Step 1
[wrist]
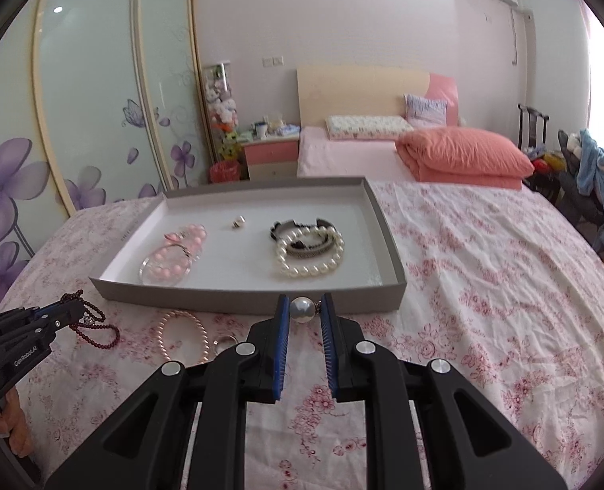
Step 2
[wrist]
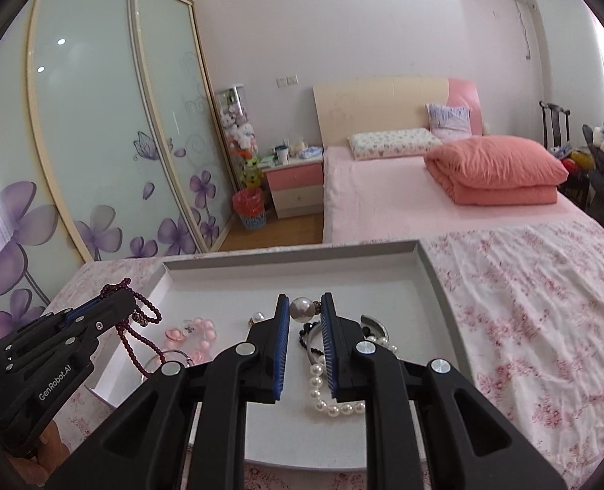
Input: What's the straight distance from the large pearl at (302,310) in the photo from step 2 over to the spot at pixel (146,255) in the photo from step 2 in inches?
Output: 51.7
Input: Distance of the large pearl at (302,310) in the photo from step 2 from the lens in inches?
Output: 4.8
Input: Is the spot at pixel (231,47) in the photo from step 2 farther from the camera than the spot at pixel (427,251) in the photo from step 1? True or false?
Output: true
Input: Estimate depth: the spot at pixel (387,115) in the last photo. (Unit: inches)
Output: 67.3
